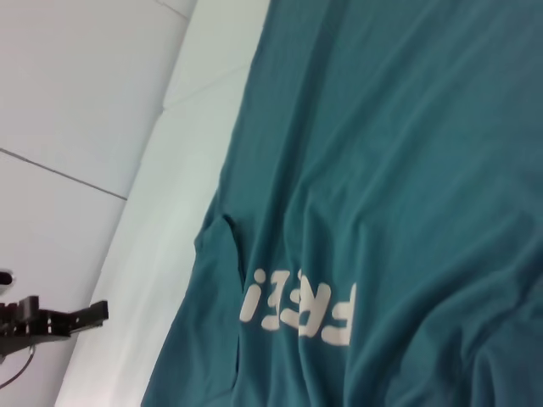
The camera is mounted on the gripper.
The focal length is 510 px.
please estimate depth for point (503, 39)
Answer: 36 centimetres.
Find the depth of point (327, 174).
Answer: 47 centimetres.
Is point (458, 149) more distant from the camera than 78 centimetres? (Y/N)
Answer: N.
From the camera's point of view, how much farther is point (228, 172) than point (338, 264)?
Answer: 22 centimetres.
